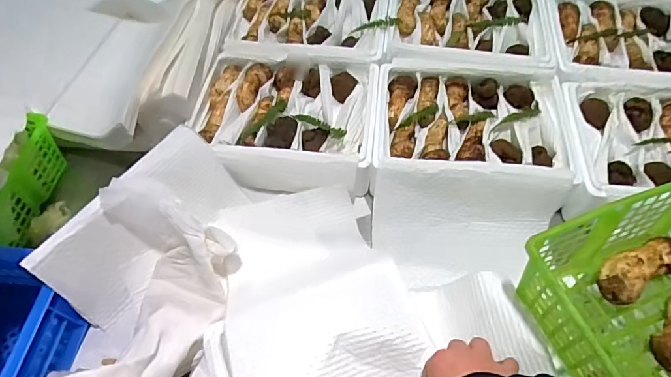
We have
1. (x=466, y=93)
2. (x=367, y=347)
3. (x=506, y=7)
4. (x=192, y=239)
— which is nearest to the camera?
(x=367, y=347)

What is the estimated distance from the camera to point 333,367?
0.424m

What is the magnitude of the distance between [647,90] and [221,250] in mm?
700

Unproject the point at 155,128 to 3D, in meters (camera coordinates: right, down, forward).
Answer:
(-0.285, -0.094, 0.673)

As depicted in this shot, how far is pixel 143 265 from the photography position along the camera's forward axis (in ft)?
1.915

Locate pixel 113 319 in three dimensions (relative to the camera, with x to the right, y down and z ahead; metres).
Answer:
(-0.293, 0.174, 0.562)

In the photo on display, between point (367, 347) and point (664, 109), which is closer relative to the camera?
point (367, 347)

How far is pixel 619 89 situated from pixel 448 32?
29.7 centimetres

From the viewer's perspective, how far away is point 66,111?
2.389ft

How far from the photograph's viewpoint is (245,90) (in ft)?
2.291

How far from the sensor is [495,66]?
0.725 meters

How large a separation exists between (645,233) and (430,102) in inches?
13.54

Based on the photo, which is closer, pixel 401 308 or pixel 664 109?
pixel 401 308

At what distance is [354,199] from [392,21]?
13.98 inches

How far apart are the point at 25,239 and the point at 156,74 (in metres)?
0.314

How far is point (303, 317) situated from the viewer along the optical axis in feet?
1.488

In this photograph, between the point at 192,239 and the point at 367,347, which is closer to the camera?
the point at 367,347

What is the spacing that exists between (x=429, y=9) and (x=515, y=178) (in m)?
0.424

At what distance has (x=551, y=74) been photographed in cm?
70.7

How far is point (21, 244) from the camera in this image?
630 millimetres

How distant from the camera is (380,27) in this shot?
0.786 meters

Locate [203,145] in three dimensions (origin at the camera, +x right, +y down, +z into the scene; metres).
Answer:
(-0.193, -0.062, 0.623)

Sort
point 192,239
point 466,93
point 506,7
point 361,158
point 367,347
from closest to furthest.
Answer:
point 367,347, point 192,239, point 361,158, point 466,93, point 506,7
